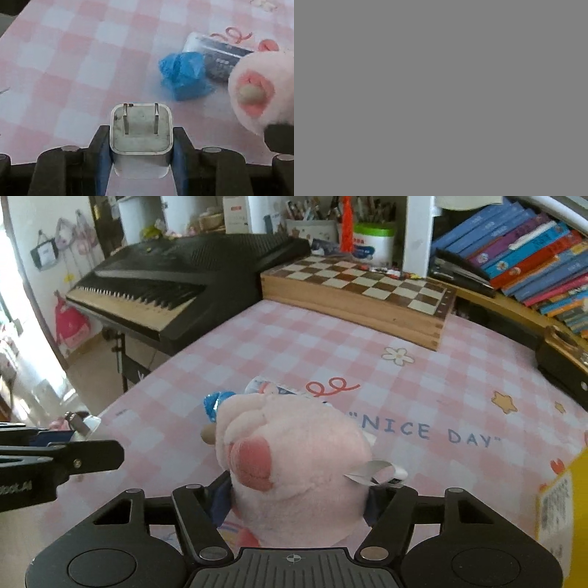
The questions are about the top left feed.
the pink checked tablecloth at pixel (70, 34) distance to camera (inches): 12
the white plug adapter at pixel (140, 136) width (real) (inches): 1
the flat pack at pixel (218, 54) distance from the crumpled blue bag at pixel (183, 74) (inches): 2
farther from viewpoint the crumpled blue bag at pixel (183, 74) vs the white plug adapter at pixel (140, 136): crumpled blue bag
